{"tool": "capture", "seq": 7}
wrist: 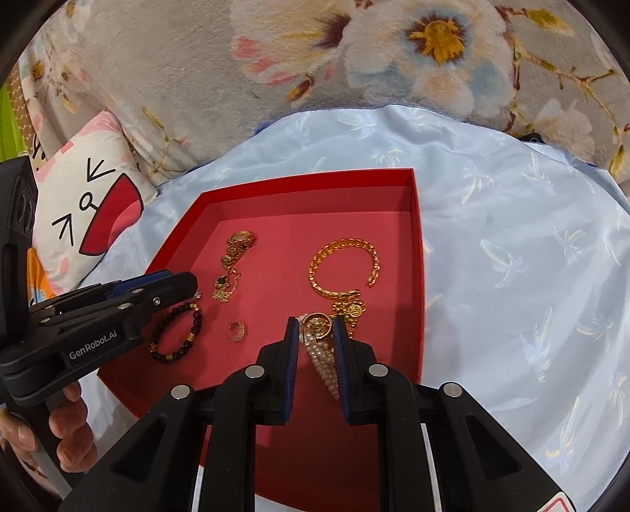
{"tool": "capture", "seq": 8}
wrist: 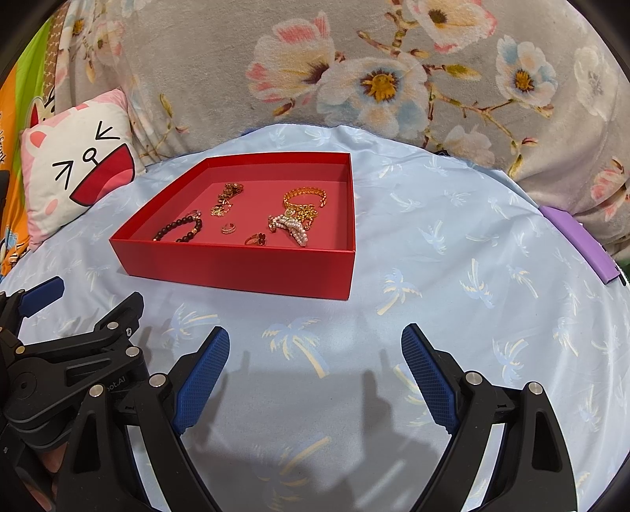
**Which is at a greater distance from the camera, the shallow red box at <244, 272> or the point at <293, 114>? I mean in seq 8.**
The point at <293, 114>.

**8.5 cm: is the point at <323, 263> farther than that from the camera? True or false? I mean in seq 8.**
True.

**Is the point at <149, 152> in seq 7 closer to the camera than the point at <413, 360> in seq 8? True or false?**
False.

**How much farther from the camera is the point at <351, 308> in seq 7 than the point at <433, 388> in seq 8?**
10.0 cm.

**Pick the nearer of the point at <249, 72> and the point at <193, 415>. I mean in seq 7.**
The point at <193, 415>.

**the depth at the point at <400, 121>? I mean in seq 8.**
40.2 cm.

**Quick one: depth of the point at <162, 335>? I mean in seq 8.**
15.8 cm.

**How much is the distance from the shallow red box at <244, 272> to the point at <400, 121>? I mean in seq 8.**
42.5 cm.

